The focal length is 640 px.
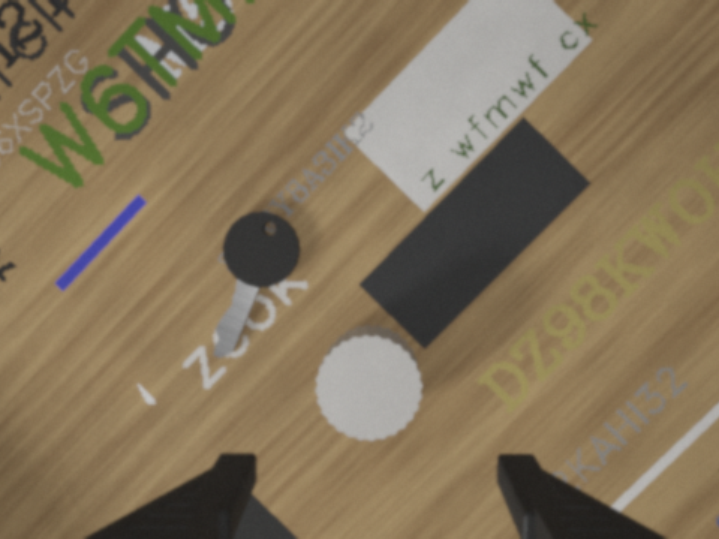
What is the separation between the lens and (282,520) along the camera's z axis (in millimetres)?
200

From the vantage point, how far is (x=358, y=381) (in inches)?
6.90

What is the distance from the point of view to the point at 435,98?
0.626 feet

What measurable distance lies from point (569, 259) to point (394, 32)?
86 millimetres

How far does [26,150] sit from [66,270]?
0.038 metres

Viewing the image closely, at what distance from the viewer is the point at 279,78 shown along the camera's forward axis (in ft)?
0.631

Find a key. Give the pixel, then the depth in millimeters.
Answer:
(253,268), 192 millimeters

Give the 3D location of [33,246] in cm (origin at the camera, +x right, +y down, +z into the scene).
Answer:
(-10.0, -0.7, 19.8)

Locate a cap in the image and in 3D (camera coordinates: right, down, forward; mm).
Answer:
[369, 384], at (3, 31, 175)

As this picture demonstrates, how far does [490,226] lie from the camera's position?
192 millimetres

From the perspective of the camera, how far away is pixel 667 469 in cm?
19.4

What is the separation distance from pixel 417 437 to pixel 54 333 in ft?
0.382

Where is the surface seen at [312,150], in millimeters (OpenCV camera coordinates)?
(-14, -36, 193)

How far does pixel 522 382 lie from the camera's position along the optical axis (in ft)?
0.637

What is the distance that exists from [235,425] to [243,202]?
0.069m

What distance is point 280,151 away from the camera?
19.4cm
